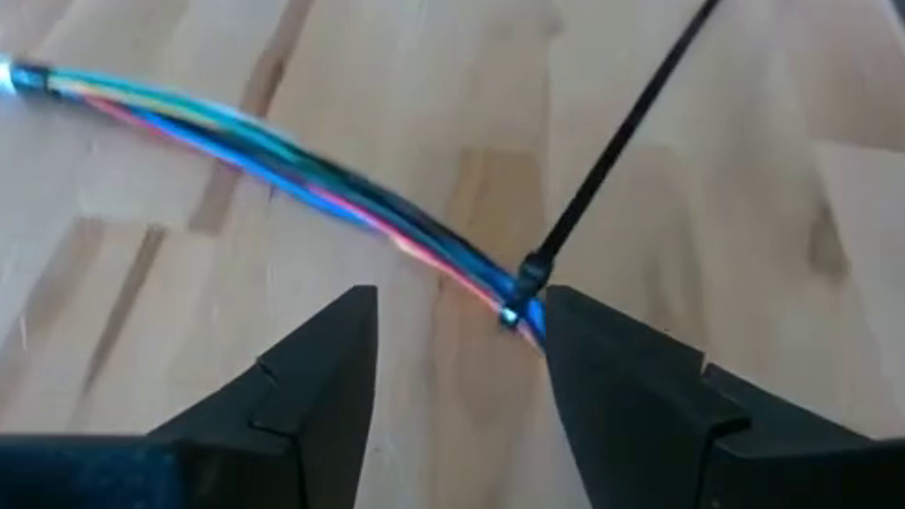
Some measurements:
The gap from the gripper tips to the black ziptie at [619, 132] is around 115 mm.
